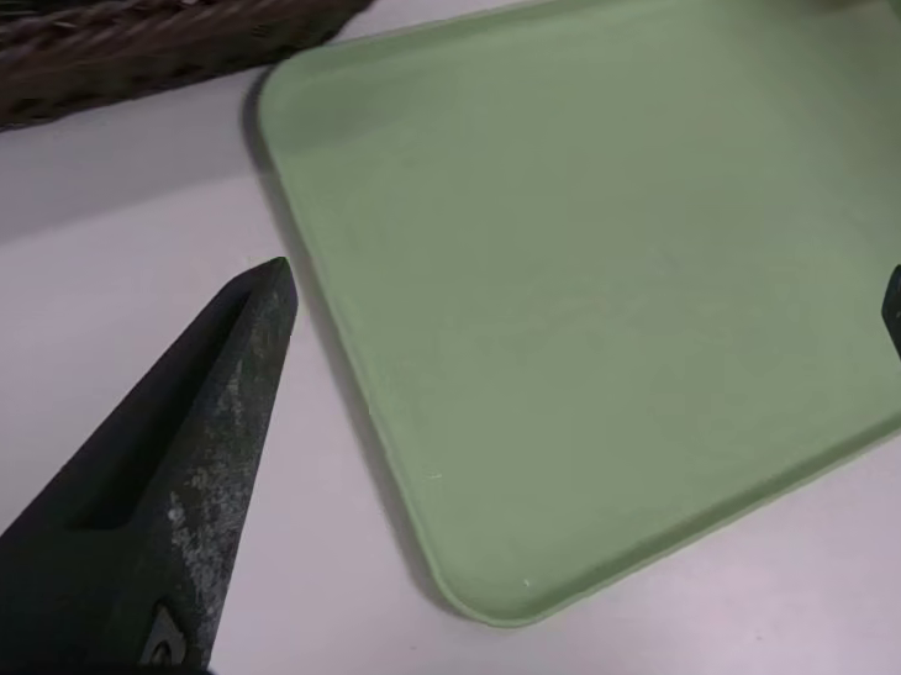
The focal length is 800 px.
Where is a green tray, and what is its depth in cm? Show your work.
Location: (622, 178)
Opposite edges: (535, 4), (783, 490)
Apparent span = sqrt((783 - 535)**2 + (490 - 4)**2) = 546 px
Real span ~ 27.0 cm
Distance from the camera = focal length * real span / apparent span = 800 * 27.0 / 546 = 39.6 cm
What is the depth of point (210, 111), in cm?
35.7
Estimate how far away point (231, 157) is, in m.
0.354
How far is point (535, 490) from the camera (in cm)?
34.3
